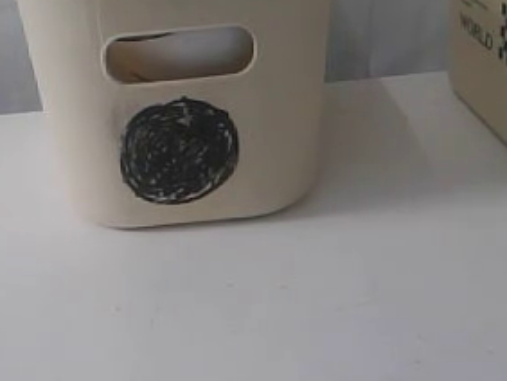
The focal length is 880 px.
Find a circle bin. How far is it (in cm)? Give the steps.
Location: (180, 87)
Edges: (36, 79), (322, 79)
Size in pixels = 322 - 36 = 286 px
Actual size: about 15.5 cm
Distance from the camera = focal length * actual size / size in pixels = 880 * 15.5 / 286 = 47.7 cm
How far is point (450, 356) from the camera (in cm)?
40.5
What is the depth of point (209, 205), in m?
0.517
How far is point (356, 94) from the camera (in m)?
0.682
